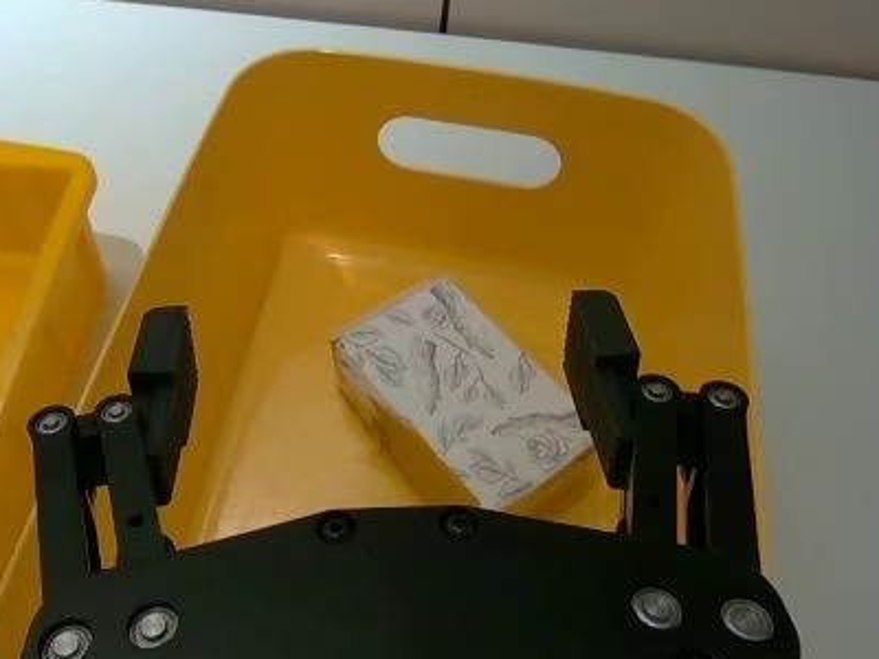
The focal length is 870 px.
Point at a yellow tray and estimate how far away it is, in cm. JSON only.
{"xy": [295, 227], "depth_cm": 43.8}
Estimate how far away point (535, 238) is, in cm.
41.7
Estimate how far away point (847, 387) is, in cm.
40.4
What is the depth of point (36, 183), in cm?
39.3
